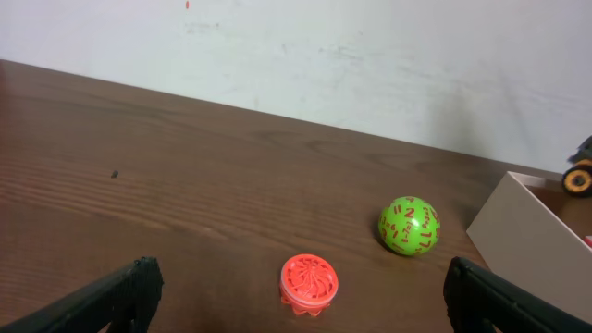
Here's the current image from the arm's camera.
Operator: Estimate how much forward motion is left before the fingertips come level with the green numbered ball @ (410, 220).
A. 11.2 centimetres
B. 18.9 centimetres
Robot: B
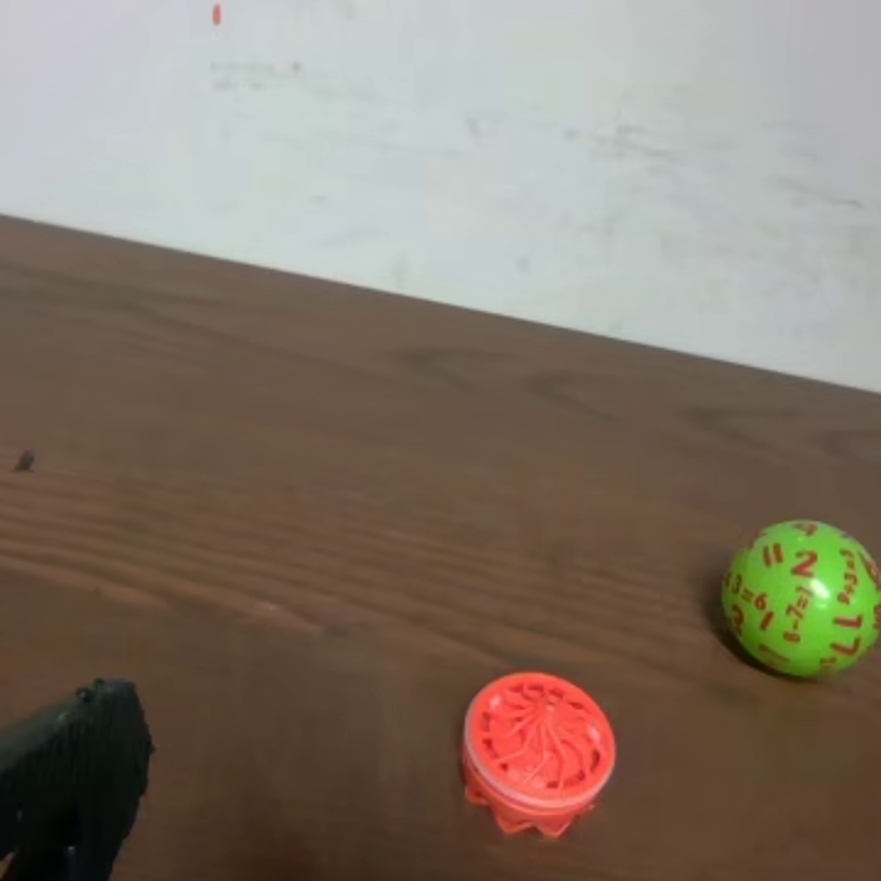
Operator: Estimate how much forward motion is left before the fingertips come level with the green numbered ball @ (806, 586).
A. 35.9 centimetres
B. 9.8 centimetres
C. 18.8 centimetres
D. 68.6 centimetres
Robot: C
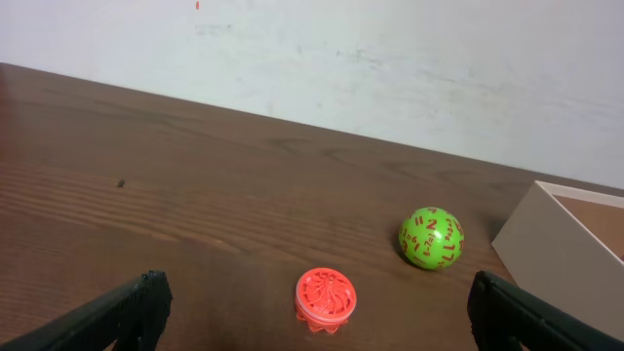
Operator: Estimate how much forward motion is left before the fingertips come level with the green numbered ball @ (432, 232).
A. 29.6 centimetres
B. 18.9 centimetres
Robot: B
